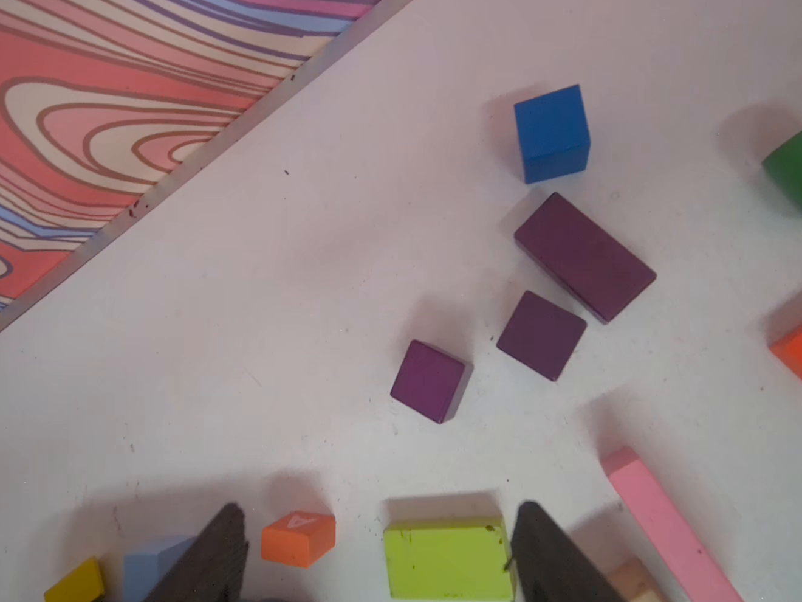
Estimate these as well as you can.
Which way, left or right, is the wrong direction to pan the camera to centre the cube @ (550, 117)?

left

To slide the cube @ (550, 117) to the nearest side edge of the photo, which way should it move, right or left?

right

